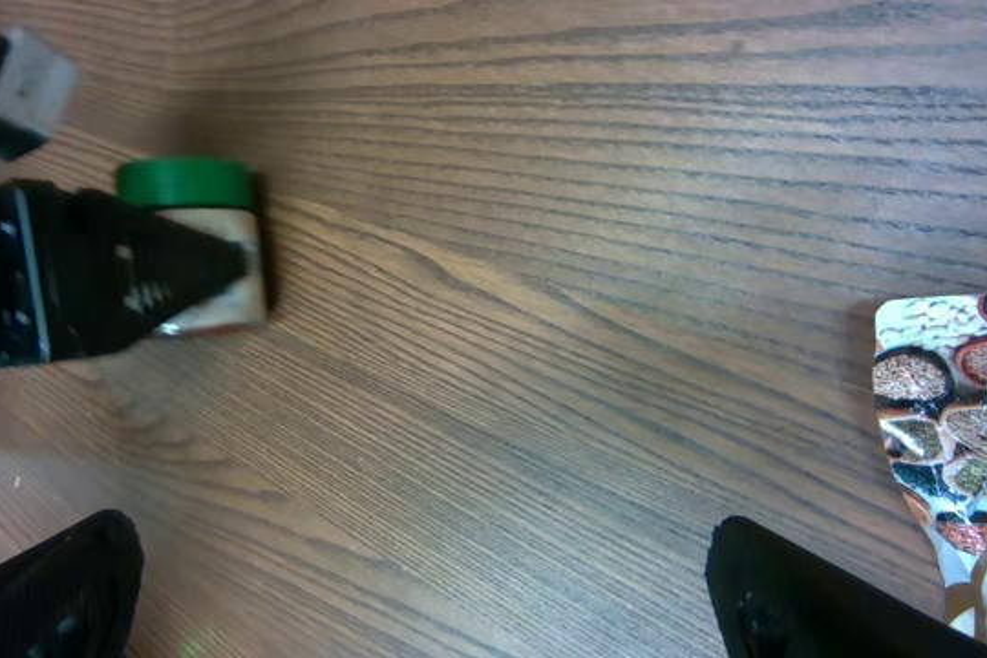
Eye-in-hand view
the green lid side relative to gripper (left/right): Left.
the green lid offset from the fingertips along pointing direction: 8.6 inches.
